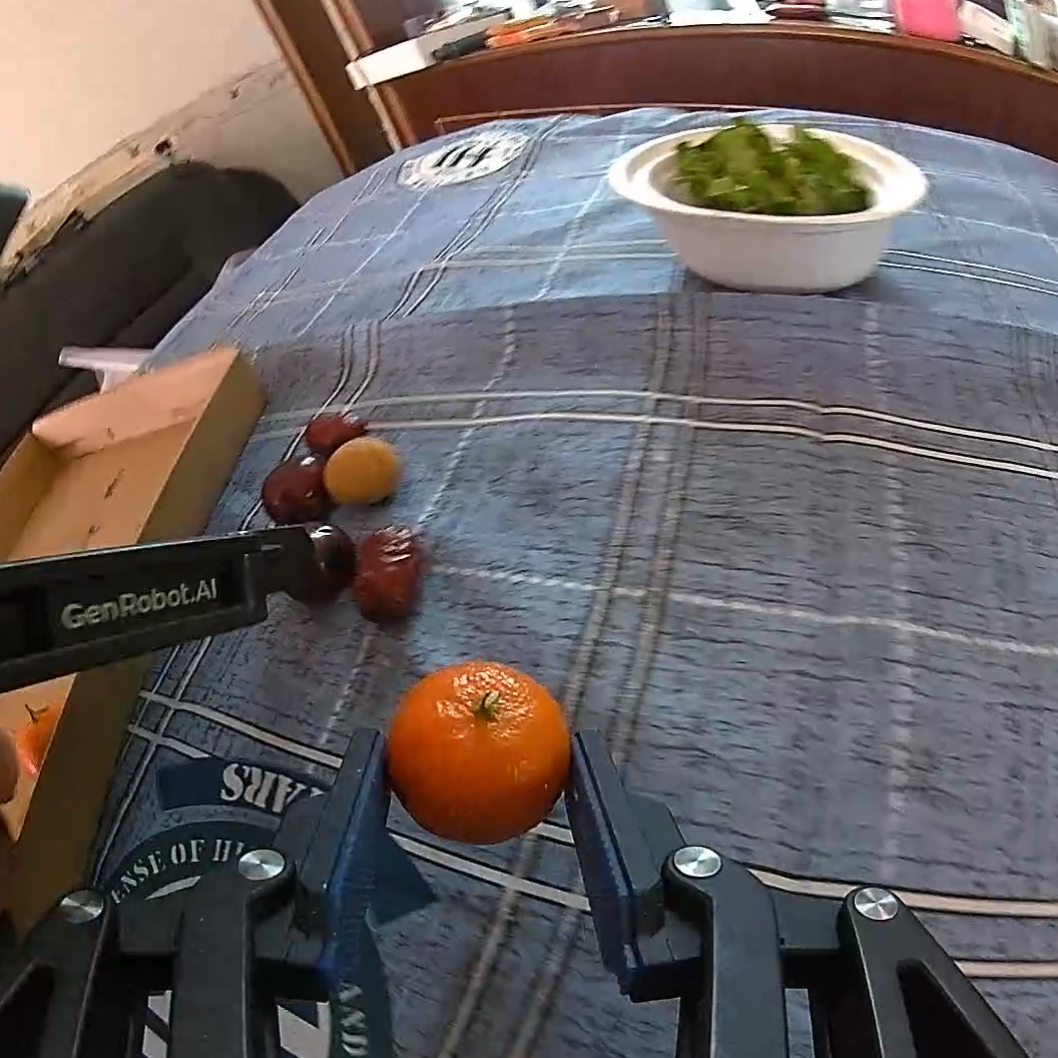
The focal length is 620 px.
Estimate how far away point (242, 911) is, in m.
0.067
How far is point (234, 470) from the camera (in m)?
0.278
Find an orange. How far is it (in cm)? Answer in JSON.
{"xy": [478, 750], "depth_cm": 10.3}
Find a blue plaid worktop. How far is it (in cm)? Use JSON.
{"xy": [859, 550], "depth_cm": 15.0}
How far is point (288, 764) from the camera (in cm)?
17.2
